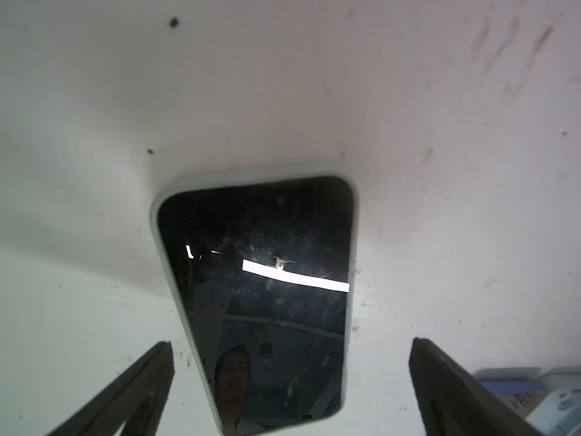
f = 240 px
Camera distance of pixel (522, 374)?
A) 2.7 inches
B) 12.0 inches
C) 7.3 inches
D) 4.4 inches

C

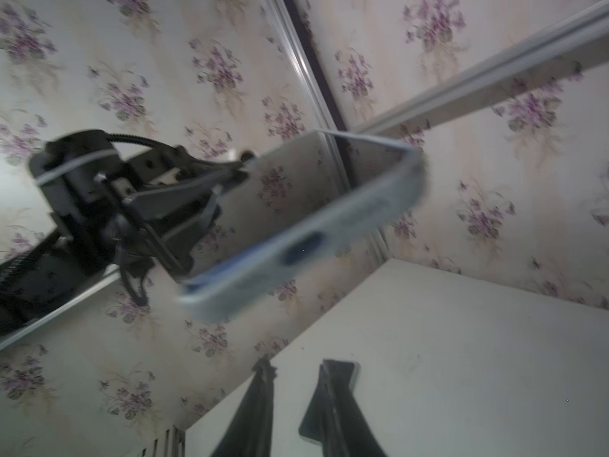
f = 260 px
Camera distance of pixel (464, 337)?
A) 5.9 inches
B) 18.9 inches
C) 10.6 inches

B

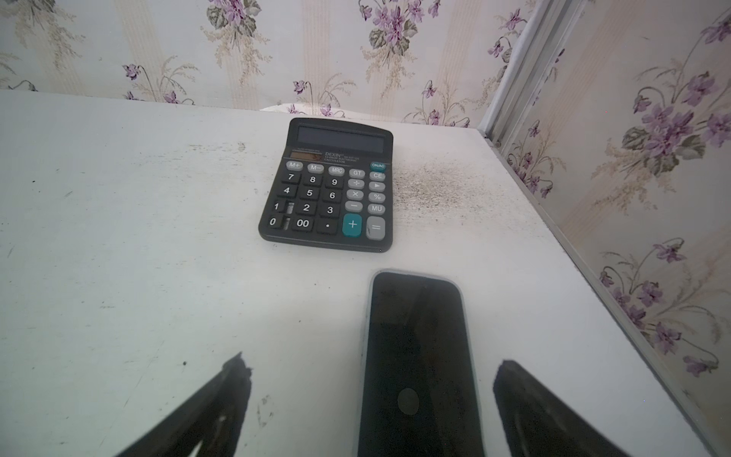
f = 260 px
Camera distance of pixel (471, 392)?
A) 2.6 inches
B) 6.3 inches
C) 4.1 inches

B

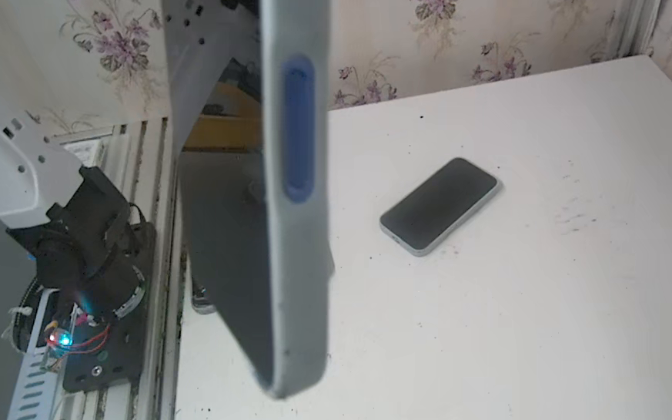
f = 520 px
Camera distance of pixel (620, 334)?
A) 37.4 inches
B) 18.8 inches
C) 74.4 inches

B

